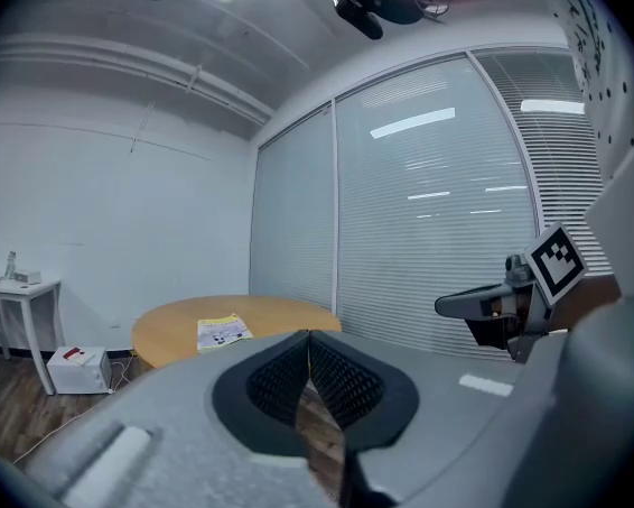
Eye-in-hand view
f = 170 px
As for the spot at pixel [387, 285] and the spot at pixel [240, 176], the farther away is the spot at pixel [240, 176].
The spot at pixel [311, 214] lies at a distance from the spot at pixel [240, 176] of about 1.45 m.
Measured from the camera, the closer of the spot at pixel [218, 184] and the spot at pixel [311, 214] is the spot at pixel [311, 214].
